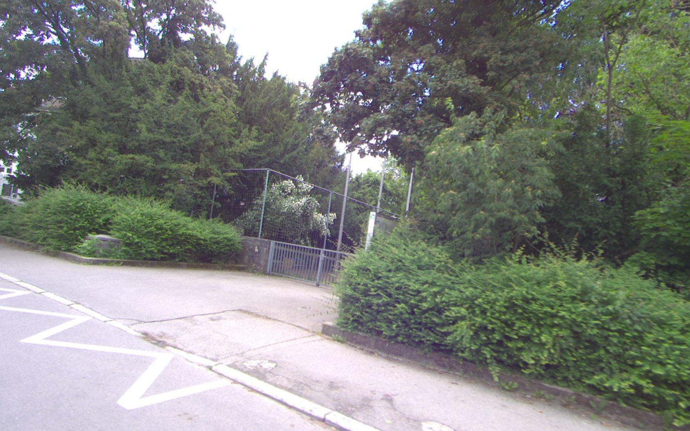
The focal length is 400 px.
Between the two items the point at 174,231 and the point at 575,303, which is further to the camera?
the point at 174,231

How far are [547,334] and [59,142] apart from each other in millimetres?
14301

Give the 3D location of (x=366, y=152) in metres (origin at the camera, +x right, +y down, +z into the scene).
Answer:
(0.38, -1.04, 7.04)

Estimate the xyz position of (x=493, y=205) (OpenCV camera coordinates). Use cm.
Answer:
(186, -12, 505)

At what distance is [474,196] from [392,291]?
5.25ft

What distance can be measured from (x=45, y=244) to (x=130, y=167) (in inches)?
127

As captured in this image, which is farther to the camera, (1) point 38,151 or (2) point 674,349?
(1) point 38,151

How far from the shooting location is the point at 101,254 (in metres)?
10.2

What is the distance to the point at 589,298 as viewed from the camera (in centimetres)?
433

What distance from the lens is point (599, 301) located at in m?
4.15

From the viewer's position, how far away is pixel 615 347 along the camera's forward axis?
405 cm

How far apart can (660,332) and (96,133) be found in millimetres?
14068

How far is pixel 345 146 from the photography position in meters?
7.39

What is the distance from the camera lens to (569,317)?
424 cm

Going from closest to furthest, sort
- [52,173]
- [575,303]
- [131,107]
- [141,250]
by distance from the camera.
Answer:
[575,303] → [141,250] → [131,107] → [52,173]

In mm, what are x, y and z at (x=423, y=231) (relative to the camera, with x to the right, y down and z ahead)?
(1398, 275, 7145)

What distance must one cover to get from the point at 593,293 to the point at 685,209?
2.66m

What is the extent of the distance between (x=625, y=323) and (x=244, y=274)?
1021 centimetres

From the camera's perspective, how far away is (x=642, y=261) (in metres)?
5.82

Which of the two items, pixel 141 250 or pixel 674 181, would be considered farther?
pixel 141 250

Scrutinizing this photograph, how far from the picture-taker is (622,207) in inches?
246

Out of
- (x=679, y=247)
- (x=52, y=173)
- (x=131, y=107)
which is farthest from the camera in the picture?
(x=52, y=173)

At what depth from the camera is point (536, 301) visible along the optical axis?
4.49 metres
